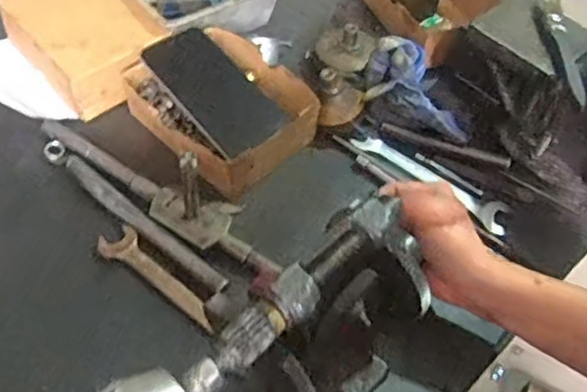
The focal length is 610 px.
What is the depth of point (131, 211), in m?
0.538
